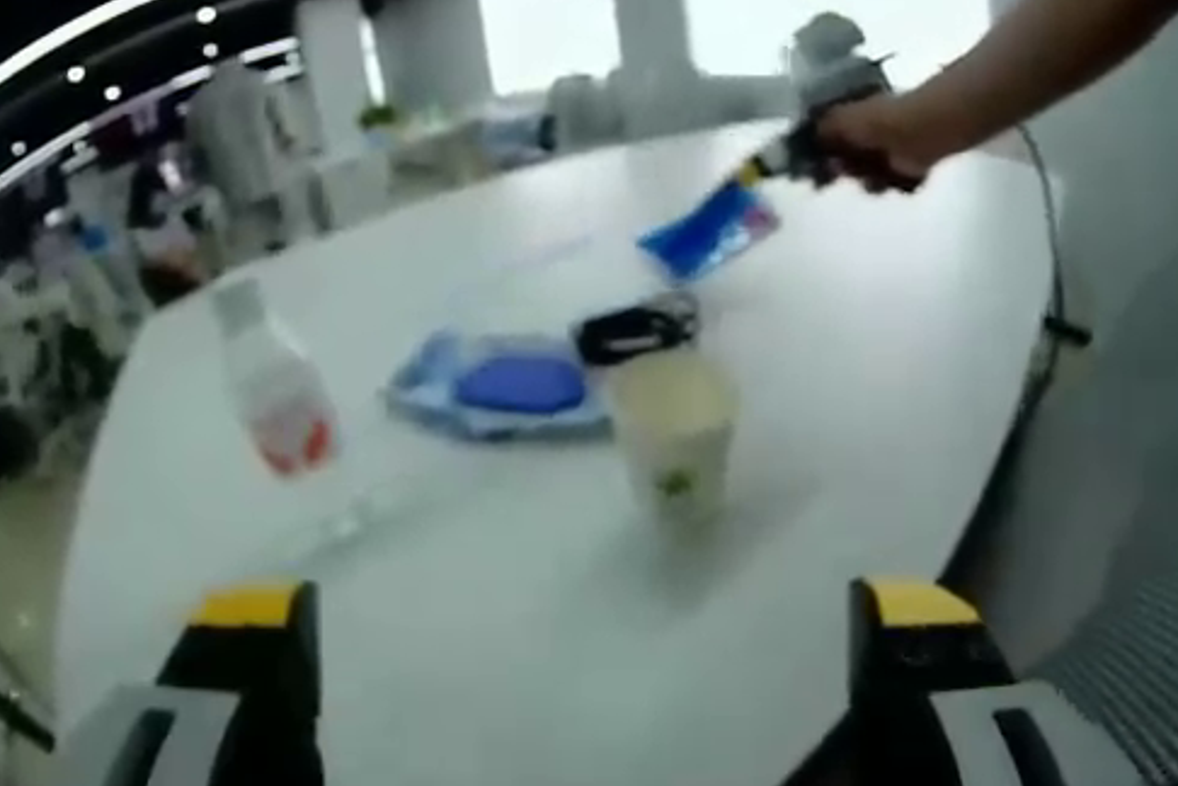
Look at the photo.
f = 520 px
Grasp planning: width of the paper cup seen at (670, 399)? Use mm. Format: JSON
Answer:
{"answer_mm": 57}
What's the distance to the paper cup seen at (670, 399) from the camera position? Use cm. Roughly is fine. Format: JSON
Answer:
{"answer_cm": 29}
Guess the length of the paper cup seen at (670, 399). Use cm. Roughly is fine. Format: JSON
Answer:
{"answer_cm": 10}
